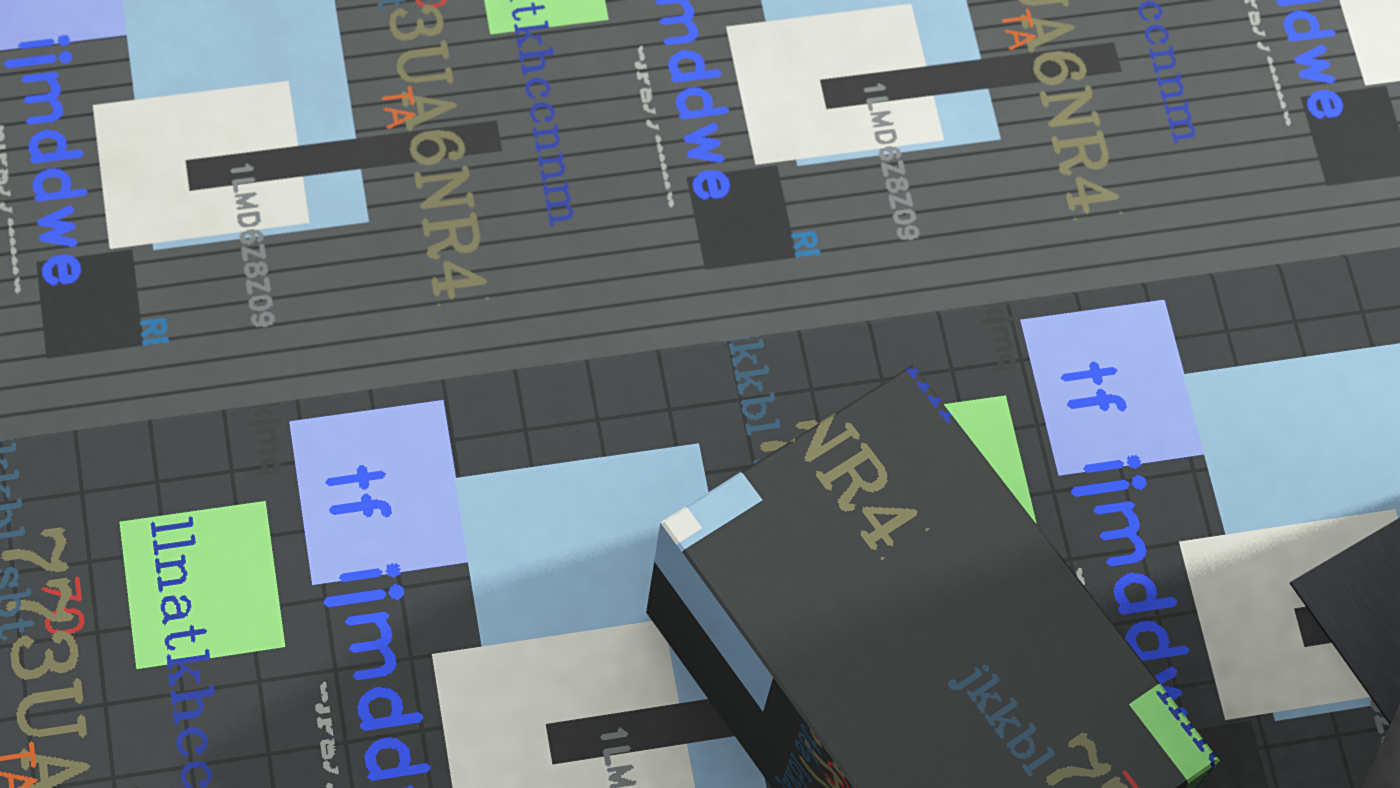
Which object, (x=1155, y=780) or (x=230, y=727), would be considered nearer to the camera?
(x=1155, y=780)

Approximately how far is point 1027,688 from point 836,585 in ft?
0.171

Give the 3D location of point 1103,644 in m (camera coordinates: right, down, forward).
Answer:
(0.098, 0.061, 0.732)

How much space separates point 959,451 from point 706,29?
91.9cm

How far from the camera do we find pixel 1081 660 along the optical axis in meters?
0.730

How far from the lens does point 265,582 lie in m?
0.795

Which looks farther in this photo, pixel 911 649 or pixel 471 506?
pixel 471 506

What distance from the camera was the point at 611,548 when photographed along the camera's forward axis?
80.5 cm

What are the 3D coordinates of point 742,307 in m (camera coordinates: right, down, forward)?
(0.022, -0.045, 1.576)

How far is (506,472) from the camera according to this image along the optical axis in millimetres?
812

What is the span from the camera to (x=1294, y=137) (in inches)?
64.56

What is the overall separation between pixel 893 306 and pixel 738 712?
828 mm

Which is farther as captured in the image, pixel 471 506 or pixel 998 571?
pixel 471 506

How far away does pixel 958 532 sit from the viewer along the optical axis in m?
0.741

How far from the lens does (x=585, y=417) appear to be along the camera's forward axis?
82.0 cm

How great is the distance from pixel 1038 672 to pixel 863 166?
90.7cm

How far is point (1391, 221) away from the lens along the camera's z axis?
5.326ft

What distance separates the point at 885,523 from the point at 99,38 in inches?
38.28

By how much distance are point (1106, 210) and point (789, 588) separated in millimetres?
915

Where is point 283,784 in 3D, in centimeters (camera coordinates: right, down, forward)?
(-10.7, 10.0, 77.4)

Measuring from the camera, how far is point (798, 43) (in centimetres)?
164.2
